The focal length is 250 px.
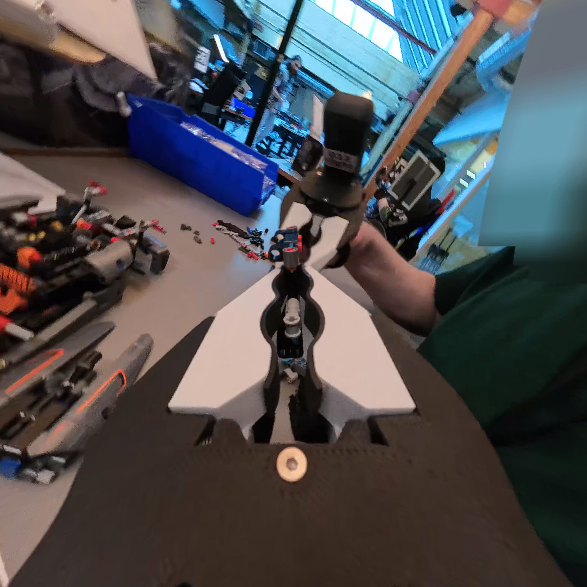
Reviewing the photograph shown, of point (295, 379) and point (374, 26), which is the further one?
point (374, 26)

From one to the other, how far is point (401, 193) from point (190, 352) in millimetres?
1989

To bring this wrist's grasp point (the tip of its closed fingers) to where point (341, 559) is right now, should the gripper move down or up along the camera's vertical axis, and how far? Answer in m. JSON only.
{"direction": "down", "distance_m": 0.057}

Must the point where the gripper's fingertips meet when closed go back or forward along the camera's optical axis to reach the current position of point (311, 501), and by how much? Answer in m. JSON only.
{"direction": "back", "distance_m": 0.107}

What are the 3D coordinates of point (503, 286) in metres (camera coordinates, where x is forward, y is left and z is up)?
(0.299, -0.254, 0.009)

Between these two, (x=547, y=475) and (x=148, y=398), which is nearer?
(x=148, y=398)

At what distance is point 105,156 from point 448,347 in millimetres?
639

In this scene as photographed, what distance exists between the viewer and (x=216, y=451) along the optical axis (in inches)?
2.01

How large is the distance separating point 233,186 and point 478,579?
1.857ft

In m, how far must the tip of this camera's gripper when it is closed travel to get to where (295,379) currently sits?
0.158

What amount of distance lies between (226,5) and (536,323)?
24.664ft

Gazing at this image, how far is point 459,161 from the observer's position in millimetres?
4864

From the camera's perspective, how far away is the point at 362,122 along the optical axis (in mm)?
213

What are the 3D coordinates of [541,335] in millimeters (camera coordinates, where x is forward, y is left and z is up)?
(232, -233, -39)

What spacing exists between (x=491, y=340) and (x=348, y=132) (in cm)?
26.3

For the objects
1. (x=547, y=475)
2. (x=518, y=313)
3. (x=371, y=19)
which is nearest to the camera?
(x=547, y=475)

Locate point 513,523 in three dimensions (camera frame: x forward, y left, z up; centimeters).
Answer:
(4.5, -4.0, -4.2)

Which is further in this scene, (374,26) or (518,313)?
(374,26)

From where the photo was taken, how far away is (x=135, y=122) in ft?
1.527

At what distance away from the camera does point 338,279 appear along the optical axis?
54.3 cm

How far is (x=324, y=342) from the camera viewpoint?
0.272 feet

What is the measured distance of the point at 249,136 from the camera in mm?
1532

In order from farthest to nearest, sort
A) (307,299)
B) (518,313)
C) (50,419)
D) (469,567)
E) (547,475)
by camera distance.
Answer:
(518,313) > (547,475) > (50,419) > (307,299) > (469,567)

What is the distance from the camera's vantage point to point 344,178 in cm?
28.7

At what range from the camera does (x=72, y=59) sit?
0.242 meters

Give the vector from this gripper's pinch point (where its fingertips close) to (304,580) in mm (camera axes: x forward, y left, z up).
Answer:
(-115, -2, -58)

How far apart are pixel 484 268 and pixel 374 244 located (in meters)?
0.153
